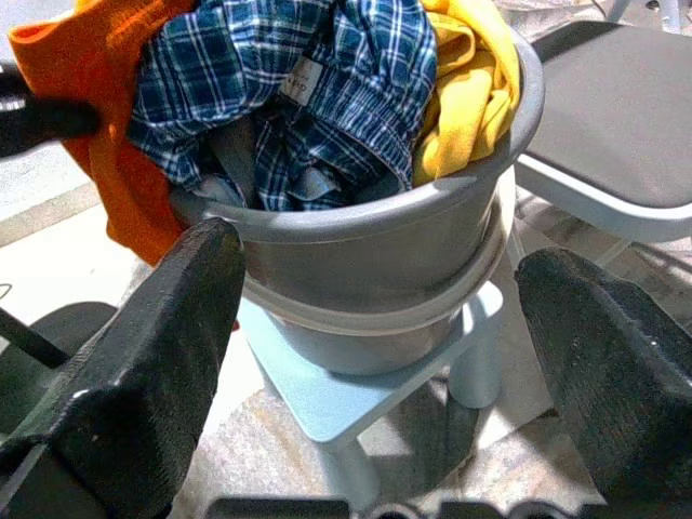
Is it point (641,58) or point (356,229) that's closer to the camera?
point (356,229)
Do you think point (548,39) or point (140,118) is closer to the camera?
point (140,118)
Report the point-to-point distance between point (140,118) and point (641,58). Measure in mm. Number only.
692
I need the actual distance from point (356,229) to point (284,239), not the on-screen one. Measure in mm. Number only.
41
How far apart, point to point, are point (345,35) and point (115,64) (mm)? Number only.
128
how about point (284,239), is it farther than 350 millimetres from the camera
Nope
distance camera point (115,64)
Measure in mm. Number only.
238
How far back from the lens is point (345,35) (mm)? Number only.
245
